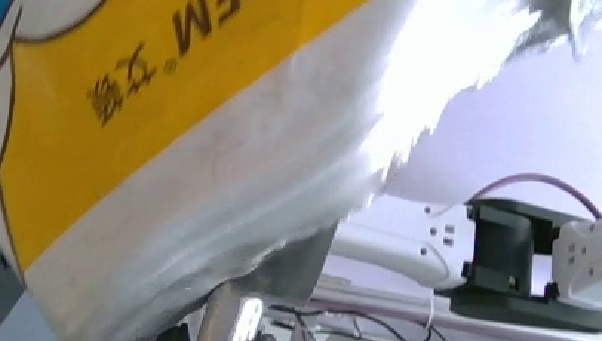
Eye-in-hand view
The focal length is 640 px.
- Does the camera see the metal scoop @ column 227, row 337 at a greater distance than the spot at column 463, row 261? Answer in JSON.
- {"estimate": false}
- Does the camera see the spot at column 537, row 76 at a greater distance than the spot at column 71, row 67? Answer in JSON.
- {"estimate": true}
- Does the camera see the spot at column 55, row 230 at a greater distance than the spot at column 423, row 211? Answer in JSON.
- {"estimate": false}
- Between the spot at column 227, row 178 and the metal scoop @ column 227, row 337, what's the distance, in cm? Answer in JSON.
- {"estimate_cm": 2.9}
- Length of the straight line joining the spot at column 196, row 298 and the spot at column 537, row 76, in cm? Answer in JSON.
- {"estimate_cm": 71.0}
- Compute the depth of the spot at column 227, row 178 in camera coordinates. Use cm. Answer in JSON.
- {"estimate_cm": 11.0}
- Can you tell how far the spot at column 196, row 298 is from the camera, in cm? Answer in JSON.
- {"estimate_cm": 11.7}
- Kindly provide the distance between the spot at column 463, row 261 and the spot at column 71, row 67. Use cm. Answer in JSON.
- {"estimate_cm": 43.6}
